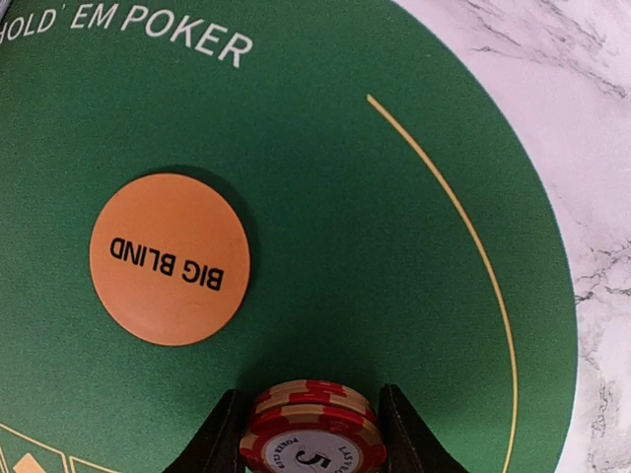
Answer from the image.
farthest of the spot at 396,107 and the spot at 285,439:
the spot at 396,107
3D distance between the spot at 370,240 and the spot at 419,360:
1.7 inches
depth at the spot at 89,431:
3.6 inches
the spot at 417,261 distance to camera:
3.9 inches
